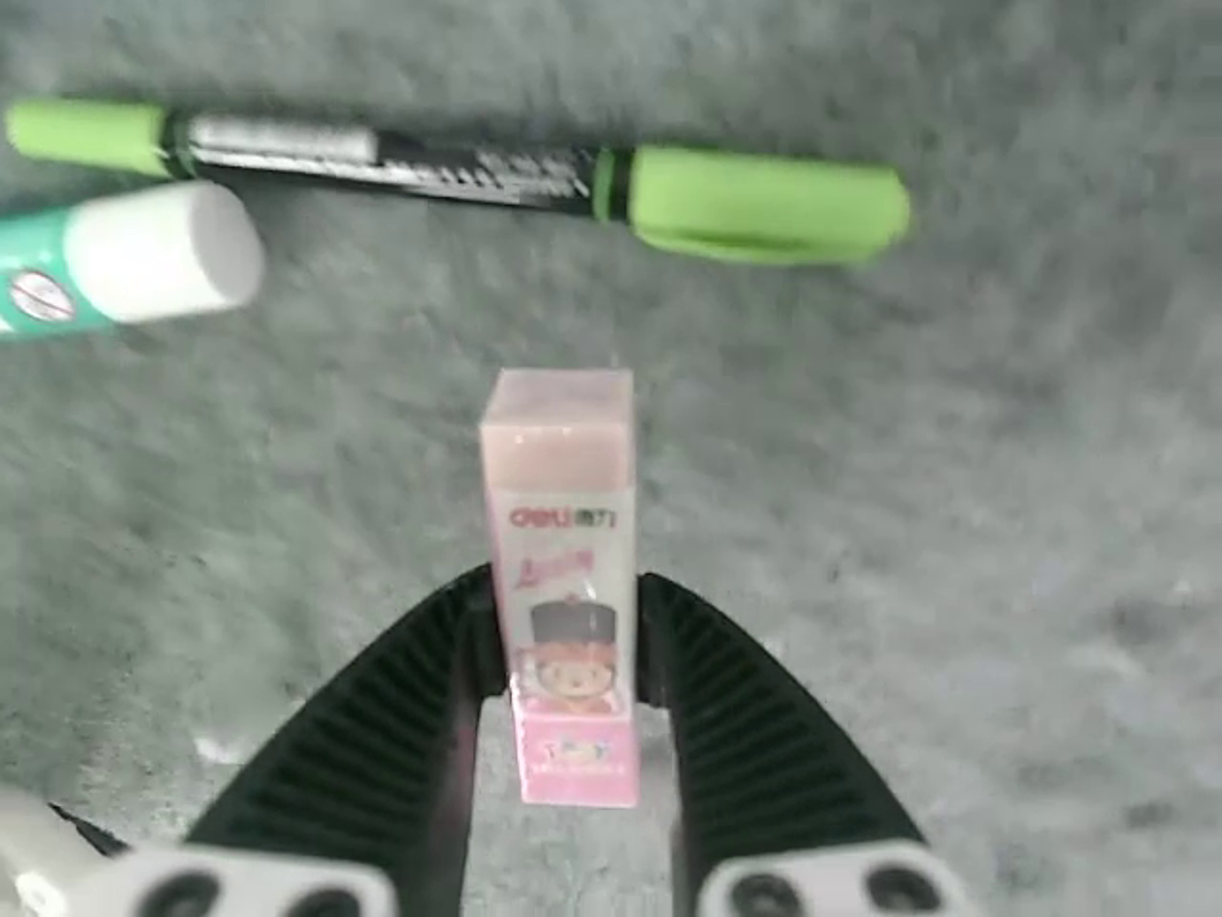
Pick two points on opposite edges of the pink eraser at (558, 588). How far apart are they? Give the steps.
Physical size ≈ 1.9 cm
Endpoints: (495, 590), (634, 586)
Size in pixels = √((634 − 495)² + (590 − 586)²) = 139 px
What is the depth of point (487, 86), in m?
0.136
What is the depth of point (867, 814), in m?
0.084
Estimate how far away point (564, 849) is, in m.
0.223
